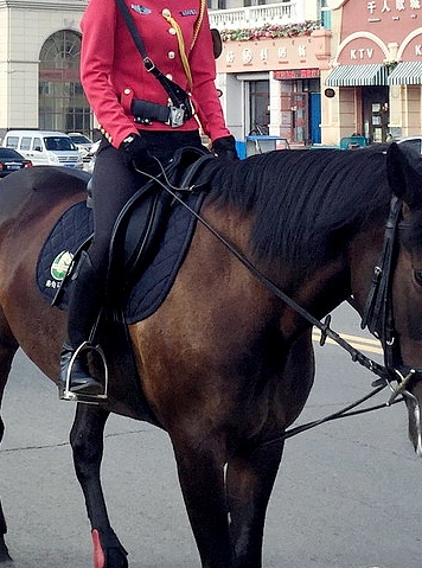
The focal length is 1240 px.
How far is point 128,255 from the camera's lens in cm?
449

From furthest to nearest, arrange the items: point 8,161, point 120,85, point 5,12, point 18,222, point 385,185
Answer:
1. point 5,12
2. point 8,161
3. point 18,222
4. point 120,85
5. point 385,185

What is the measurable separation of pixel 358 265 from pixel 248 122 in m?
51.9

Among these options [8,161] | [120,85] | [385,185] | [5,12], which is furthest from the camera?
[5,12]

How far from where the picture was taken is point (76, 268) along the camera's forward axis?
15.8ft

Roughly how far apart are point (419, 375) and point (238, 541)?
1.07m

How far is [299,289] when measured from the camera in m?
4.10

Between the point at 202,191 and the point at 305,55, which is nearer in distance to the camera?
the point at 202,191

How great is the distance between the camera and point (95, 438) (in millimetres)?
5554

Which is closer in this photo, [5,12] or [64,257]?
[64,257]

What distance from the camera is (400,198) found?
370 centimetres

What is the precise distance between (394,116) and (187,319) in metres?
42.6

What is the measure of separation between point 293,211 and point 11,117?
72773mm

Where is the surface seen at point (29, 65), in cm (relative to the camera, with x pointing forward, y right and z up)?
(7541, -1115, 1336)

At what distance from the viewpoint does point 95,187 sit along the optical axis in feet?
15.4

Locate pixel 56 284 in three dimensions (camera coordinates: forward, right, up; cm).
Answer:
(506, -63, 0)

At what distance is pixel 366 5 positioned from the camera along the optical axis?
46711 millimetres

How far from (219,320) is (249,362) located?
0.58ft

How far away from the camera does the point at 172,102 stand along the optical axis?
4879mm

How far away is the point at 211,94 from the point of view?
508cm

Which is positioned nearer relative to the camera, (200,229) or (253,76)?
(200,229)

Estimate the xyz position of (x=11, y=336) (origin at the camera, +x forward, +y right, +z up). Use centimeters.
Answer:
(590, -95, -25)

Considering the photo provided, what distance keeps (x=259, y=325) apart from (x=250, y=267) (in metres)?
0.20
